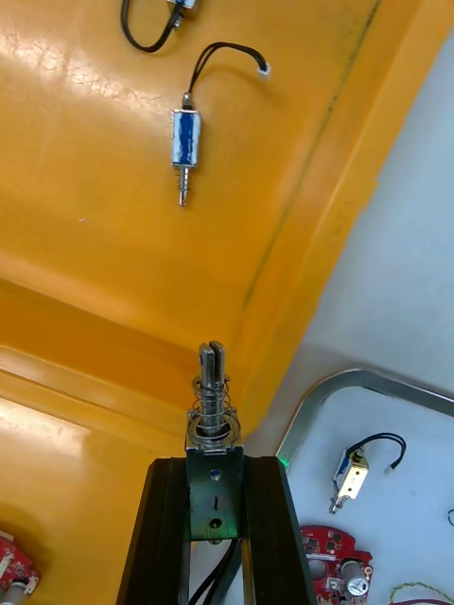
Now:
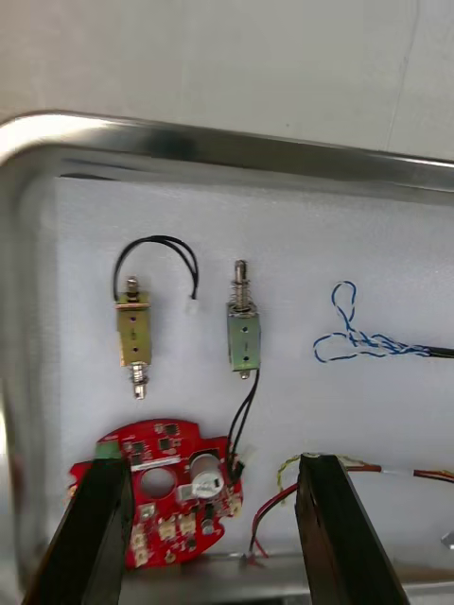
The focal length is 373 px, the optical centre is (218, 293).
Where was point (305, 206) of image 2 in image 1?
out of view
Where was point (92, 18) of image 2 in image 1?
[392, 308]
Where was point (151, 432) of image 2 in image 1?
[325, 535]
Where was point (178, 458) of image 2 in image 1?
[334, 558]
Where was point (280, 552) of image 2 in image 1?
out of view
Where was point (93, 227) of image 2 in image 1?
[346, 409]
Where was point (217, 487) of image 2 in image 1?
[363, 589]
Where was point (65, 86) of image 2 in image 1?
[363, 335]
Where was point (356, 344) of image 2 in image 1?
out of view
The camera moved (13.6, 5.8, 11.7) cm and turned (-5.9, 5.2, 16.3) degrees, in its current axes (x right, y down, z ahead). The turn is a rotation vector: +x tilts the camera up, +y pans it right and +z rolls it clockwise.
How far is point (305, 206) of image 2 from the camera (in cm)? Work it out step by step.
Match in image 1: out of view, so can't triangulate
Depth by eye ~ 17.2 cm
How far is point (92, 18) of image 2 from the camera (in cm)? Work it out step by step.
Match in image 1: (392, 308)
Lens distortion: too large to triangulate
Depth by eye ~ 13.8 cm
